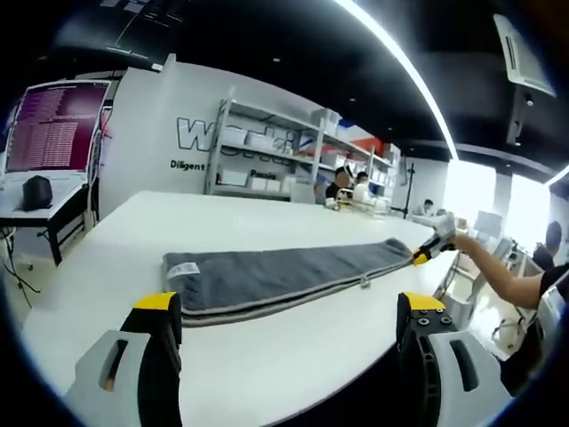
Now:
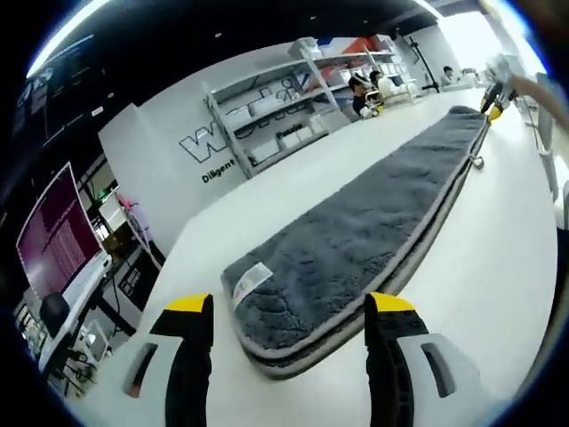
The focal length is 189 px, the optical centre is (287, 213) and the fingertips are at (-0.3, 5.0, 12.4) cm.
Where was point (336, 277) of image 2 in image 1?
[231, 292]
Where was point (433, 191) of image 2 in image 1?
[313, 283]
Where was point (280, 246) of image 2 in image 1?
[208, 261]
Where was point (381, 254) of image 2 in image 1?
[261, 295]
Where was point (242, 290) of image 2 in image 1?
[178, 271]
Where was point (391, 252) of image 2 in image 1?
[267, 297]
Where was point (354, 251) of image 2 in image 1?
[248, 286]
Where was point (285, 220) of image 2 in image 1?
[217, 246]
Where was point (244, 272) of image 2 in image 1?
[181, 262]
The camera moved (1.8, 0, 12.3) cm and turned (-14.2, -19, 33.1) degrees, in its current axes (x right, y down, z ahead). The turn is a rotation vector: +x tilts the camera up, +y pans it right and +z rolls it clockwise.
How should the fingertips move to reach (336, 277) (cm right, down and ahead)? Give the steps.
Match in image 1: (231, 292)
Lens distortion: too large to triangulate
Depth ≈ 14.6 cm
Right of the camera ≈ 4.0 cm
Down from the camera ≈ 5.2 cm
Offset = (right, down, depth) − fingertips = (4.0, 5.2, 14.6) − (-0.3, 5.0, 12.4) = (4.3, 0.2, 2.2) cm
Between the fingers? no
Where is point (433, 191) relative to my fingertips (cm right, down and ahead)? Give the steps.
Match in image 1: (313, 283)
Lens distortion: too large to triangulate
Depth ≈ 16.8 cm
Right of the camera ≈ 16.7 cm
Down from the camera ≈ -2.5 cm
Offset = (right, down, depth) − fingertips = (16.7, -2.5, 16.8) − (-0.3, 5.0, 12.4) = (17.0, -7.5, 4.4) cm
Between the fingers? no
